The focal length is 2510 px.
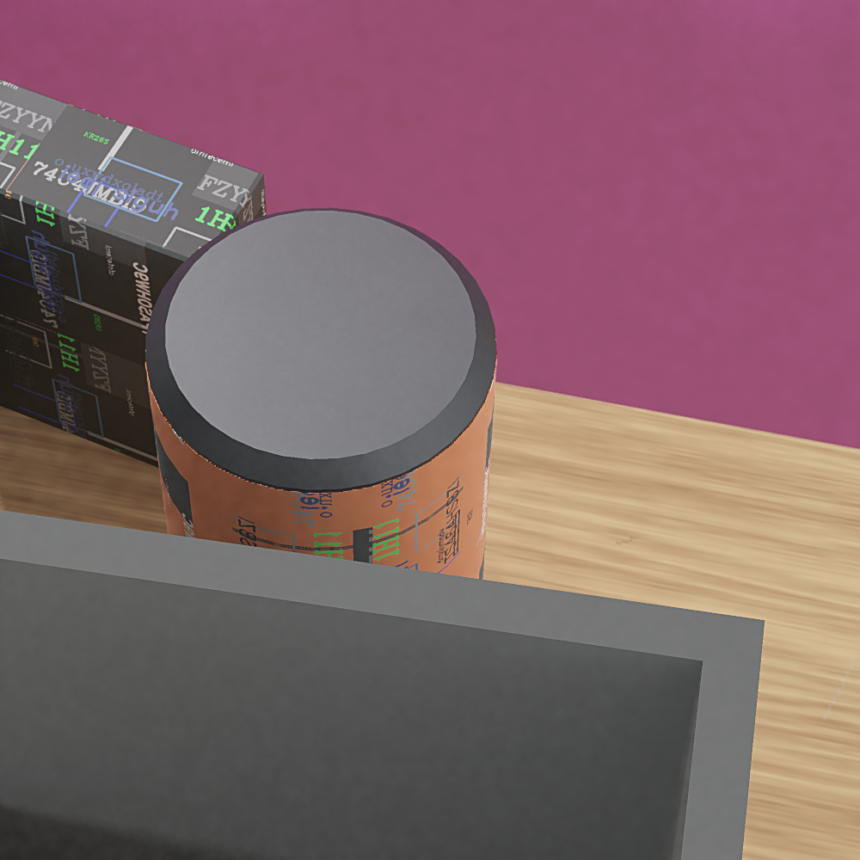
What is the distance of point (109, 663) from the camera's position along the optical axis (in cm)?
40.4

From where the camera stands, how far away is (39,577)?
38.4 cm

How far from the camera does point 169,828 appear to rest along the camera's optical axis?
0.45 meters

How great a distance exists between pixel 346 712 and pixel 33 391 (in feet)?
0.69

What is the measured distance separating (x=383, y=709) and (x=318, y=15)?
1.615 ft

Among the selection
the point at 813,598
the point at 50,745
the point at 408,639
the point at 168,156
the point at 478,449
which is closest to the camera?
the point at 408,639

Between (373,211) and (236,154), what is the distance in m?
0.06

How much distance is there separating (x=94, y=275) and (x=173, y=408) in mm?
90

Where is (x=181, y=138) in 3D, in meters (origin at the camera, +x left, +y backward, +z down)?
(0.092, -0.925, -0.108)

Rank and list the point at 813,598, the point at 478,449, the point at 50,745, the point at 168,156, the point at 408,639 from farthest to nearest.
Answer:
the point at 813,598 > the point at 168,156 > the point at 478,449 > the point at 50,745 > the point at 408,639

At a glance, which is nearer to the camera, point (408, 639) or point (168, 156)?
point (408, 639)

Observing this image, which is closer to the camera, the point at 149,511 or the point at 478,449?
the point at 478,449

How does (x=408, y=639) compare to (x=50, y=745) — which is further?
(x=50, y=745)

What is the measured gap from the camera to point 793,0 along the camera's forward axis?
2.636 ft

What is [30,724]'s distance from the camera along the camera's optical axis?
42.6 cm

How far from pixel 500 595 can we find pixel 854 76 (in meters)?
0.48

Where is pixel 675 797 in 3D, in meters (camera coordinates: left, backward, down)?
(-0.040, -0.404, 0.059)

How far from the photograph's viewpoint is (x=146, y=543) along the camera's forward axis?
1.258 ft

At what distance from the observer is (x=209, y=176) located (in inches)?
21.02

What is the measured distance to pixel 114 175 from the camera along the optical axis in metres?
0.53

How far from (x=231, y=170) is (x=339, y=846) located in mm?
159

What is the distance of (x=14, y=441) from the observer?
1.967 ft

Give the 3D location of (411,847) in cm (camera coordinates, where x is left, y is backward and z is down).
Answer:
(0.3, -44.2, 7.4)
